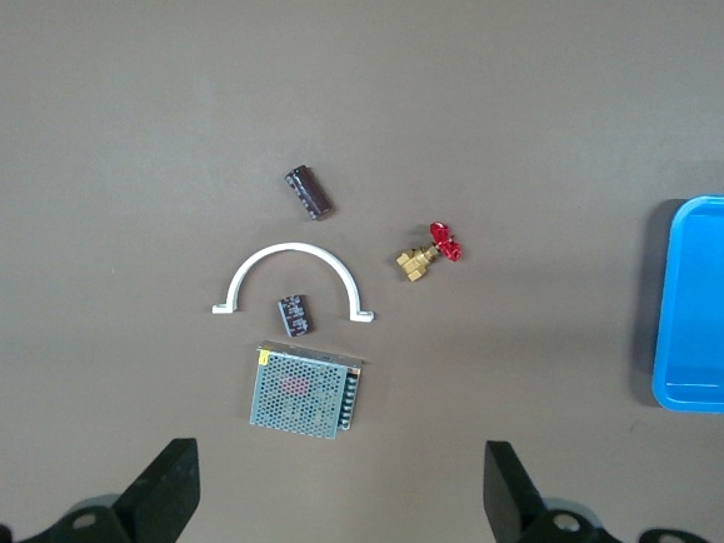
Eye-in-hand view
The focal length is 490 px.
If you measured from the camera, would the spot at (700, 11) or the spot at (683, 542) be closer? The spot at (683, 542).
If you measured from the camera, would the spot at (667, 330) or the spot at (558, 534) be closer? The spot at (558, 534).
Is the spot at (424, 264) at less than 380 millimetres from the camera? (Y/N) N.
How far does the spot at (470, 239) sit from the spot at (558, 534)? 518 millimetres.
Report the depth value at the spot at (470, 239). 599 millimetres.
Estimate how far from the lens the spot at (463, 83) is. 576 millimetres.
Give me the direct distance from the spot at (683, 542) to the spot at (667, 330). 564 millimetres.
